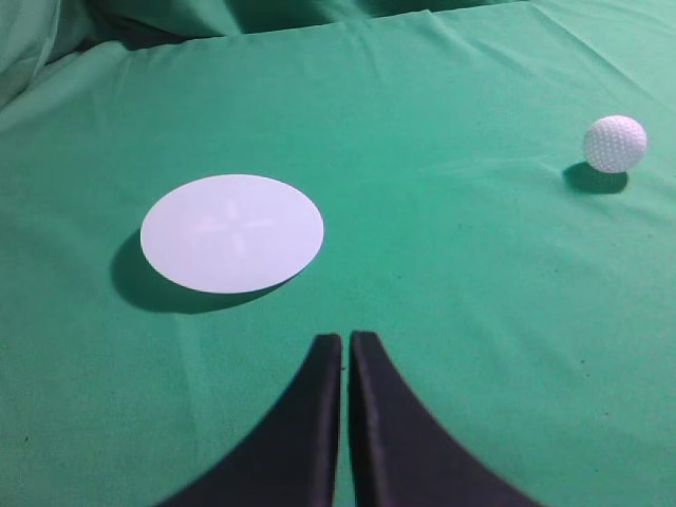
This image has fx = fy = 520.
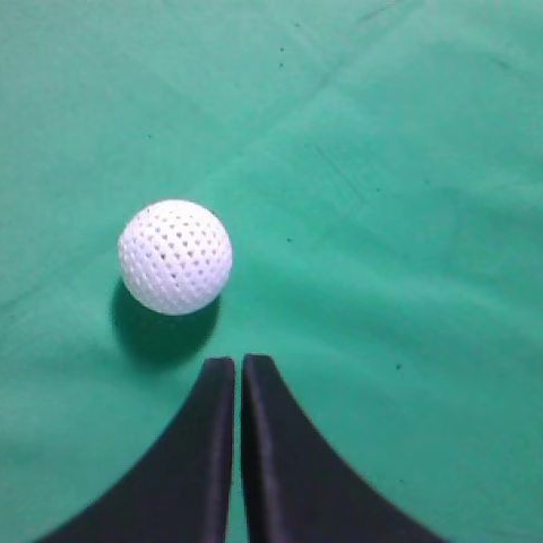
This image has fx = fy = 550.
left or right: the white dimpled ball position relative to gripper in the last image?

left

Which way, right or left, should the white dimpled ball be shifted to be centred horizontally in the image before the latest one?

left

